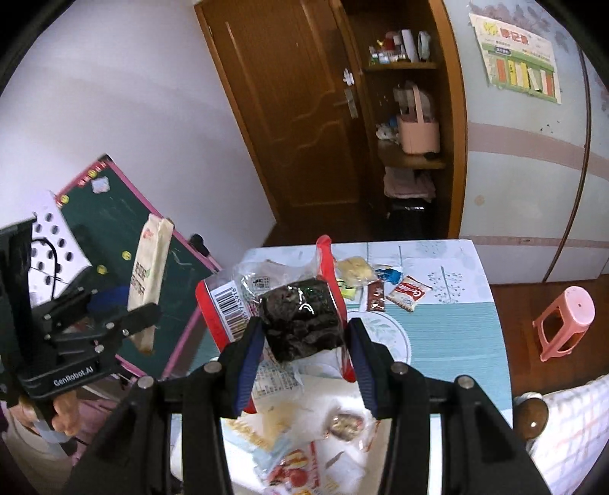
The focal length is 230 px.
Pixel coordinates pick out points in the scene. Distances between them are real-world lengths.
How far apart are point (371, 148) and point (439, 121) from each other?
0.626 m

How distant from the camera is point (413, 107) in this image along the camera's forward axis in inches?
27.73

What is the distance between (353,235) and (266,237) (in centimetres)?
66.9

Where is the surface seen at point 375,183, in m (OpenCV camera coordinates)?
(0.471, -0.524, 1.446)

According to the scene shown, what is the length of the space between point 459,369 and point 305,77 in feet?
4.973

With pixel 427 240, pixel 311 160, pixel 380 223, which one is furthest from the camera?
pixel 380 223

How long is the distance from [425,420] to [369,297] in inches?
16.52

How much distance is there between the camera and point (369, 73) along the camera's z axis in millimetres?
941

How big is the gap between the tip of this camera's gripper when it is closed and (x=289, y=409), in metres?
0.284

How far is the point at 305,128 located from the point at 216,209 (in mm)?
761

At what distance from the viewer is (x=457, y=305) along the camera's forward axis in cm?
38.5

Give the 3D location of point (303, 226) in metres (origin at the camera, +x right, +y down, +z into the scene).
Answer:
(-0.012, -0.287, 1.878)

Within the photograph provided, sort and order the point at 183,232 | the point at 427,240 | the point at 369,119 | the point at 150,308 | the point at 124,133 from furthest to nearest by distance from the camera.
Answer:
the point at 369,119 > the point at 183,232 > the point at 124,133 > the point at 427,240 > the point at 150,308

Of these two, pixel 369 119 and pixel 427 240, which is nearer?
pixel 427 240

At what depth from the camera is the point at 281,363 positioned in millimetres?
106

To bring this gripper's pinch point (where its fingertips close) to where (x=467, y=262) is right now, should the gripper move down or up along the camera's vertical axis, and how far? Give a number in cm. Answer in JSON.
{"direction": "up", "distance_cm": 3.6}

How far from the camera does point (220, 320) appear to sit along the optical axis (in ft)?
0.376

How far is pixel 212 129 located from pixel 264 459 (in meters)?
1.515

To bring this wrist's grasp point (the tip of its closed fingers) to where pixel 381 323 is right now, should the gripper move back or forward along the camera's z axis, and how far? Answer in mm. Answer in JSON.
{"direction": "forward", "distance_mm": 287}

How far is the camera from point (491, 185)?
0.669 meters

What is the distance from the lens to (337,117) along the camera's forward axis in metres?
1.213

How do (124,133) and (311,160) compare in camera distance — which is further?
(311,160)

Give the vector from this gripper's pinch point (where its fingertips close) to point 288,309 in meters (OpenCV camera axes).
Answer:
(-0.008, -0.015, -0.026)

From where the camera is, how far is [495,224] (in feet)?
2.539

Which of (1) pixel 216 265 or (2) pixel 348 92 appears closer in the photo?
(1) pixel 216 265

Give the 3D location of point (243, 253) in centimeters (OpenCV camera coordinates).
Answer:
(-41.5, -5.6, 153.3)

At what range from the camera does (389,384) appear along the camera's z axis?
0.067 meters
